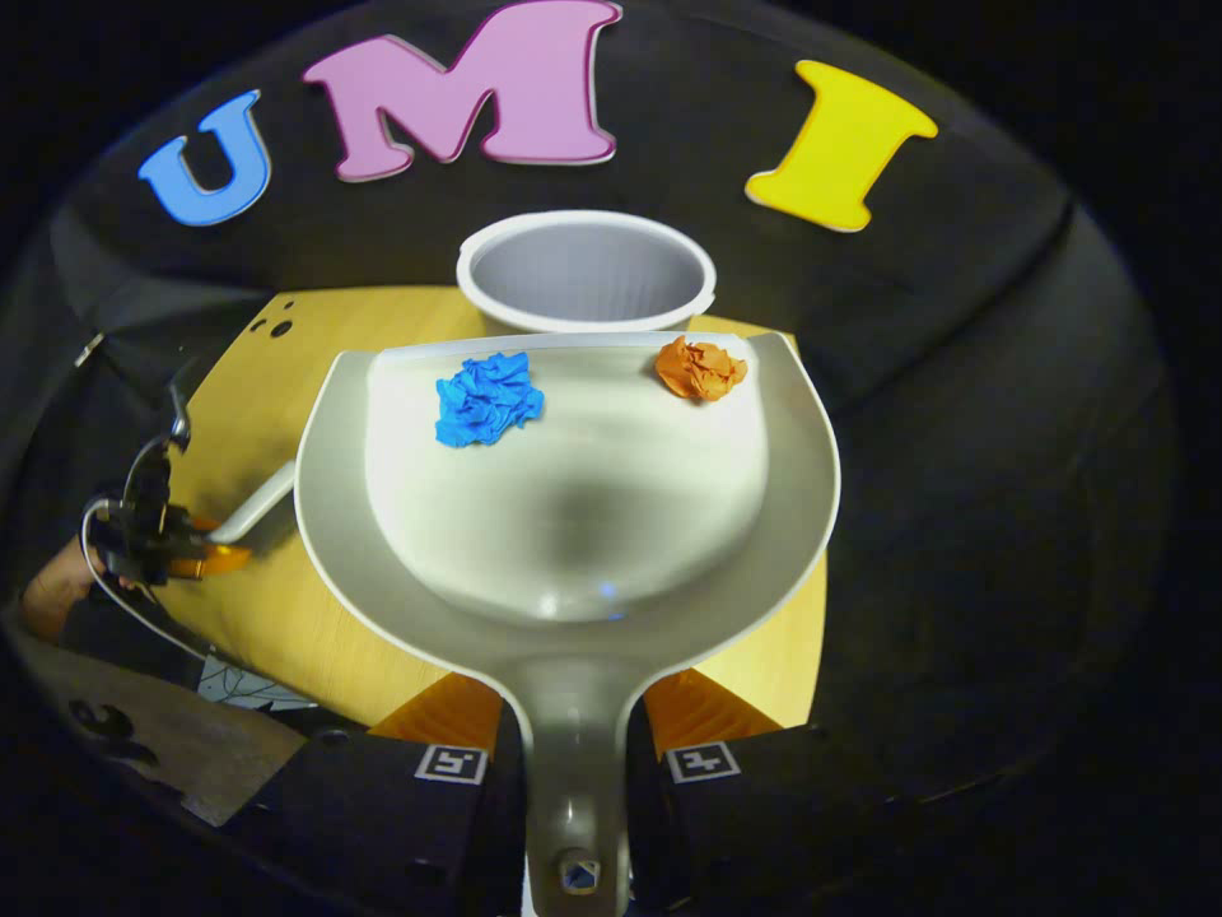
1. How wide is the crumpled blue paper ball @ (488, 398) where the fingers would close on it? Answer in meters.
0.046 meters or so.
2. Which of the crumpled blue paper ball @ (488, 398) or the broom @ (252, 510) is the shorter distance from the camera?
The closer one is the crumpled blue paper ball.
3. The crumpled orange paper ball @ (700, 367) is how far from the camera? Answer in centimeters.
Looks like 16.4 centimeters.
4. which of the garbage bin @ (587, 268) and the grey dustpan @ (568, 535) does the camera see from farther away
The garbage bin is the farther one.
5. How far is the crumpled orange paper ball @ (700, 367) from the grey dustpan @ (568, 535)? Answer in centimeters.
About 9.8 centimeters, straight-line.
